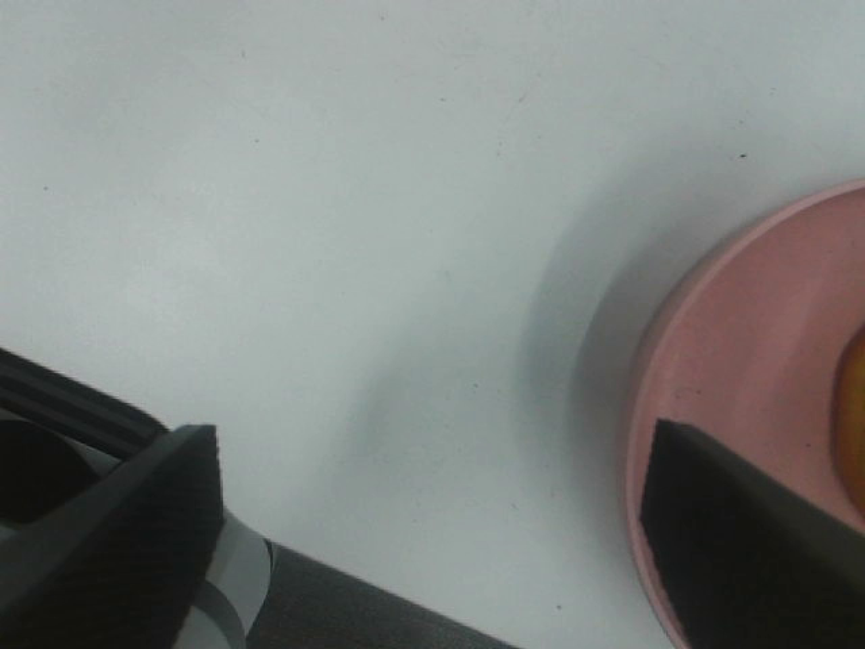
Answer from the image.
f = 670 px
Operator check: the burger at 852,419 left or right of TCP?
Answer: Right.
How big is the gap between the gripper tips and the pink plate at 758,391? Roughly is fine.
Answer: Around 189 mm.
if the hand moves 200 mm straight ahead, does it still fall short of the burger at 852,419
Write 1 for yes and 0 for no.
Answer: 0
